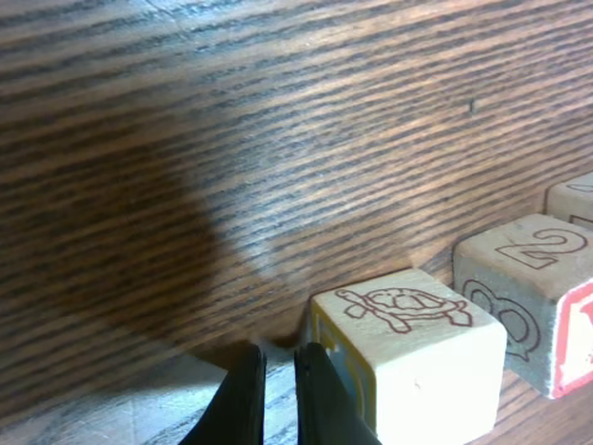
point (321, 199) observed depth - 91 mm
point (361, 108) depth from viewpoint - 88 mm
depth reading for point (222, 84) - 76 mm
